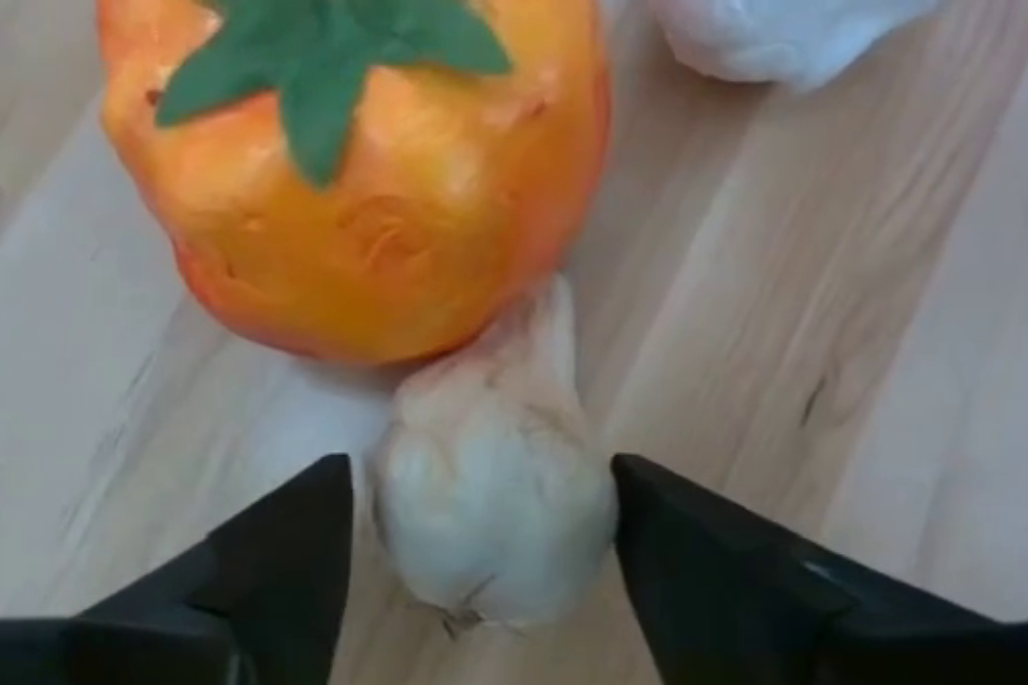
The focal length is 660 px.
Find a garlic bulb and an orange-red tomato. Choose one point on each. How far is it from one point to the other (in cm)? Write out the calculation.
Garlic bulb: pixel (492, 480), depth ≈ 9.7 cm
Orange-red tomato: pixel (357, 272), depth ≈ 8.6 cm
Gap in the image plane ≈ 3.4 cm
Depth gap = 9.7 − 8.6 = 1.1 cm
Distance = √(gap in the image plane² + depth gap²) = √(3.4² + 1.1²) = 3.6 cm
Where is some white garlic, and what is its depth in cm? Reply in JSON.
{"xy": [788, 41], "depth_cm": 11.5}
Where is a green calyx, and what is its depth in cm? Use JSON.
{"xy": [298, 47], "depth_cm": 7.9}
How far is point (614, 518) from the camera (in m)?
0.102
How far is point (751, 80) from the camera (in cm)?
12.6
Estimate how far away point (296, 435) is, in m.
0.133
